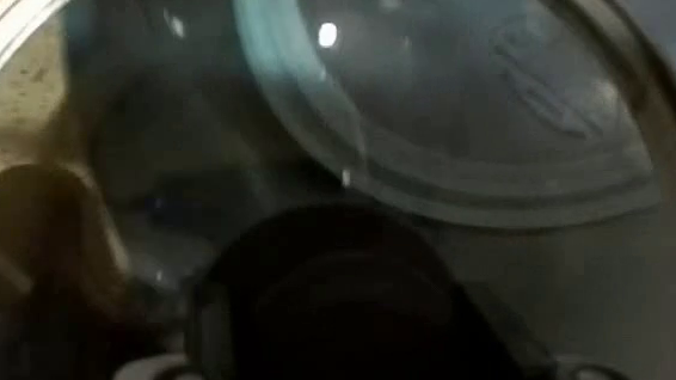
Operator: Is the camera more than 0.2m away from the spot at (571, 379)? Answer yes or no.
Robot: No
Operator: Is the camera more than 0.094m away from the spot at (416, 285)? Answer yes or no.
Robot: Yes
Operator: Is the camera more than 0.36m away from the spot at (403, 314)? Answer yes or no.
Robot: No
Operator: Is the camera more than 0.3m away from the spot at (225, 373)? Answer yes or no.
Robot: No
